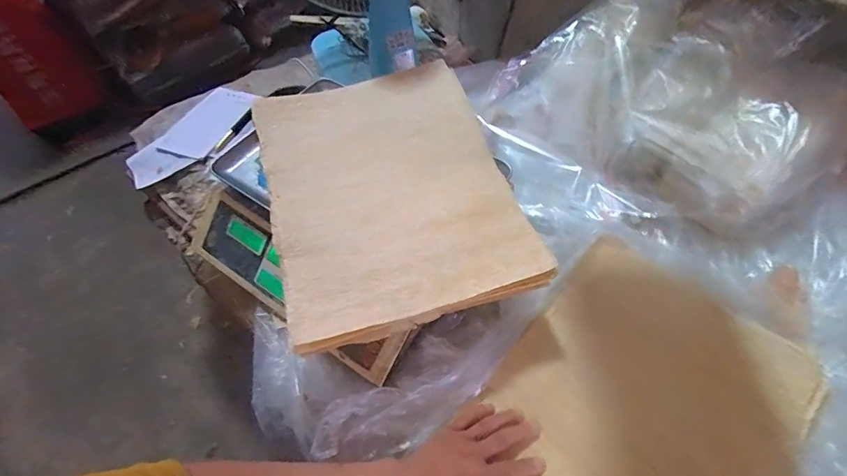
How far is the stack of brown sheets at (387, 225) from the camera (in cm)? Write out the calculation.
Edge pixels: (286, 320), (556, 260)
Actual span ≈ 34.3 cm
Apparent span = √((556 - 286)² + (320 - 260)²) = 277 px
Focal length ≈ 410 px
Depth = focal length · actual span / apparent span = 410 · 34.3 / 277 = 50.8 cm
